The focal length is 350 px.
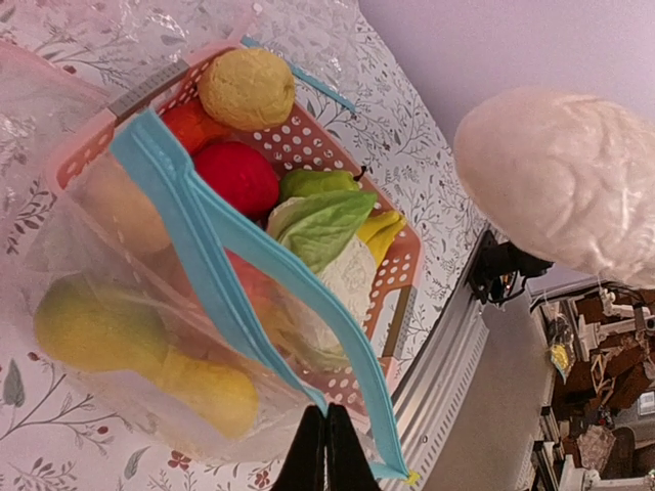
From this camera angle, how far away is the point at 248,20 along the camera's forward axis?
1.305 ft

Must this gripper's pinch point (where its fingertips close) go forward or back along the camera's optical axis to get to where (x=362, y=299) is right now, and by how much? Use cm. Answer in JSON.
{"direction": "forward", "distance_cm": 14.2}

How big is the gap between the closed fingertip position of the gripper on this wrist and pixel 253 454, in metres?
0.204

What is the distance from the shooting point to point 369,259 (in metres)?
0.252

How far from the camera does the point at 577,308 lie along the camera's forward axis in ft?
4.004

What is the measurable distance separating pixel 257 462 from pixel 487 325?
50.5cm

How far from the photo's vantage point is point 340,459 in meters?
0.065

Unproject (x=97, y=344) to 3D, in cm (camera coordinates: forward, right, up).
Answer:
(16.3, -12.8, -5.8)

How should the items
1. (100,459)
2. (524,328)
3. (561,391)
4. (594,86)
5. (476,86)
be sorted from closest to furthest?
(100,459), (594,86), (476,86), (524,328), (561,391)

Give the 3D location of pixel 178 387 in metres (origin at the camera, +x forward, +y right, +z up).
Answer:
(0.194, -0.092, -0.092)

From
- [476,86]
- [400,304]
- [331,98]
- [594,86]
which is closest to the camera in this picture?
[400,304]

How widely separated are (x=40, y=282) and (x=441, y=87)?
2.668 ft

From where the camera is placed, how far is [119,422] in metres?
0.199

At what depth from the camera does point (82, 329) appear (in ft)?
0.526

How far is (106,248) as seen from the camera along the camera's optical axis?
0.197 m

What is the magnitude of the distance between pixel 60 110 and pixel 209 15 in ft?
0.810

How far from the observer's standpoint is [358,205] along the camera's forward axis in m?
0.202

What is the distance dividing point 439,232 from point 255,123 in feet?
1.351

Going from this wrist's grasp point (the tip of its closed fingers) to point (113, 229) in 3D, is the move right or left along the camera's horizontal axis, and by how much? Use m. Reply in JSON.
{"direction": "left", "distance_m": 0.135}

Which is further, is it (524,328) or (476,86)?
(524,328)

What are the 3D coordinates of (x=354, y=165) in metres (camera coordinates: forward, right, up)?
(0.329, 0.029, 0.073)

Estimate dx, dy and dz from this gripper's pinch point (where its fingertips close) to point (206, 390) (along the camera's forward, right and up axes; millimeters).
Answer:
(103, -74, -41)

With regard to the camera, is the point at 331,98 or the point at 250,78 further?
the point at 331,98

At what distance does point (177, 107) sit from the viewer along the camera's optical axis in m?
0.263

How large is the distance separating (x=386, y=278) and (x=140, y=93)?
0.947 feet

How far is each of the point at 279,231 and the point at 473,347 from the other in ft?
1.535

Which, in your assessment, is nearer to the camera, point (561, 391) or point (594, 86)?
point (594, 86)
